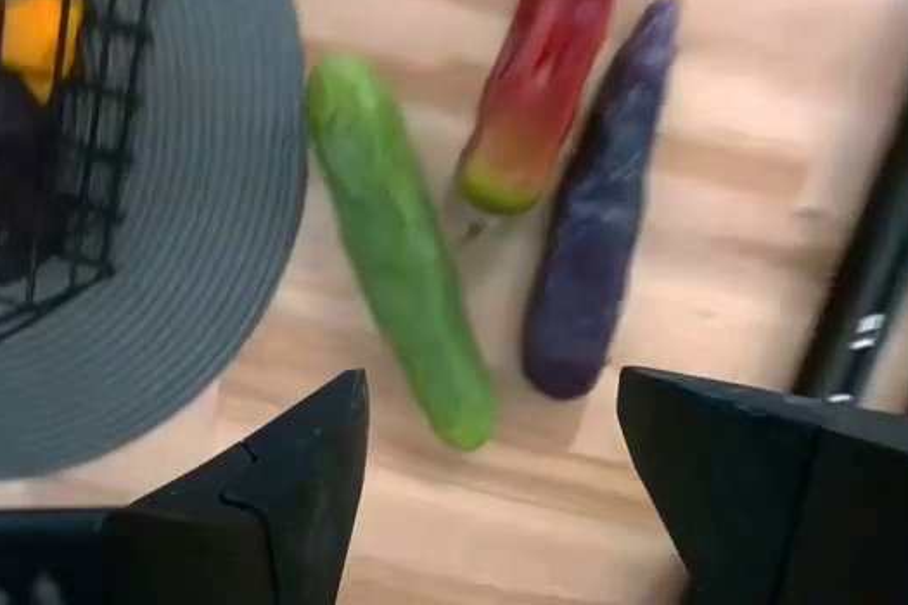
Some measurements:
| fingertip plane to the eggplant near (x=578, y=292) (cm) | 11 |
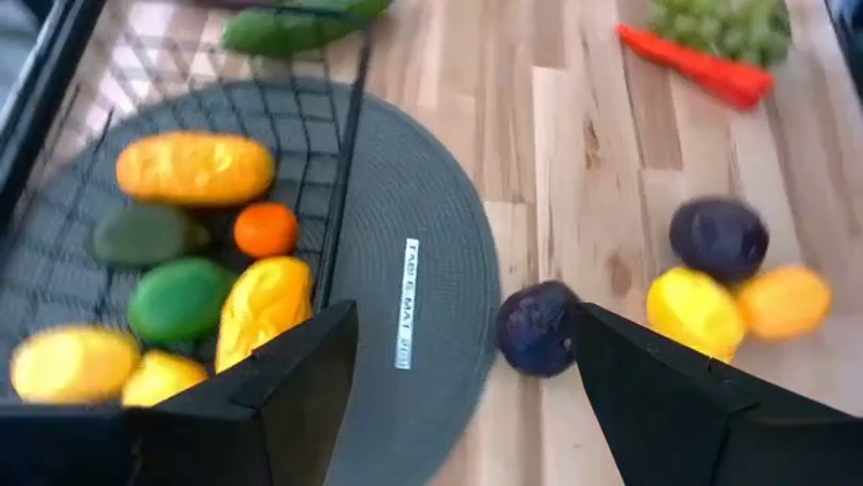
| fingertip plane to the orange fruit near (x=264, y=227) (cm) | 19 |
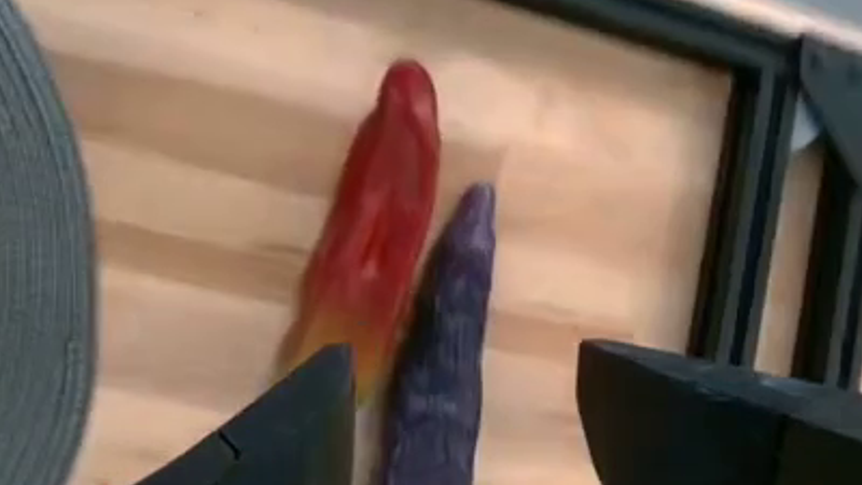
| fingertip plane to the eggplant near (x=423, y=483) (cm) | 11 |
